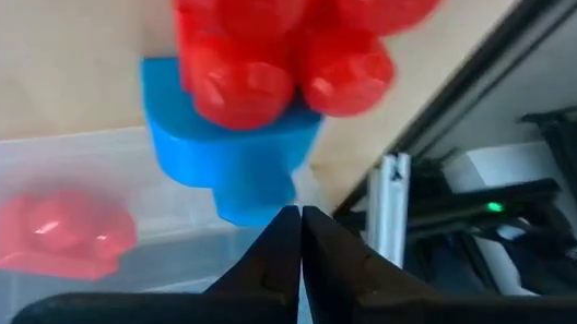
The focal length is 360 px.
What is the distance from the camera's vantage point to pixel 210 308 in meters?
0.034

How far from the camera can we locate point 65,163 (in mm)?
158

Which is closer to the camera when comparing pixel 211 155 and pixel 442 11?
pixel 211 155

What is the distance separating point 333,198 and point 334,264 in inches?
9.25

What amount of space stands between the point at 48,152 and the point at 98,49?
6.5cm

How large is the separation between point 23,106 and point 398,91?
0.163 m

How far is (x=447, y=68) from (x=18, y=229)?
8.62 inches

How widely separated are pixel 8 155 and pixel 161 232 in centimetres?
13.8

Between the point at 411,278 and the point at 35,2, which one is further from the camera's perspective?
the point at 35,2

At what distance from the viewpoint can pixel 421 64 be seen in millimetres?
166

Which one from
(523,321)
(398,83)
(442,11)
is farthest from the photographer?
(398,83)

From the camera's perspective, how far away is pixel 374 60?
97 mm

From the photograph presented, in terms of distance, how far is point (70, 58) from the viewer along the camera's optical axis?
11.2 cm

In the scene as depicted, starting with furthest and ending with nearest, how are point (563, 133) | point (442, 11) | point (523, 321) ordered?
1. point (563, 133)
2. point (442, 11)
3. point (523, 321)

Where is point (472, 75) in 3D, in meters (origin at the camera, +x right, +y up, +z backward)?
(0.094, 0.044, -0.185)

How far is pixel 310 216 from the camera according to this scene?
95mm

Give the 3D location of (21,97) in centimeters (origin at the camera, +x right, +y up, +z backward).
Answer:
(-9.5, 2.3, -12.0)

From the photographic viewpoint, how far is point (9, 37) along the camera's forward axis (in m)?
0.100

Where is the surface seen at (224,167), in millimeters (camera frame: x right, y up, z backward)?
(-21, -2, -113)

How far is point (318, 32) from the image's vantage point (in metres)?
0.089

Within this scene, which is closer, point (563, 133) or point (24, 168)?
point (24, 168)

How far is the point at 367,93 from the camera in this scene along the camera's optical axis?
0.337ft

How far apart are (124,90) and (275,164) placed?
2.59 inches
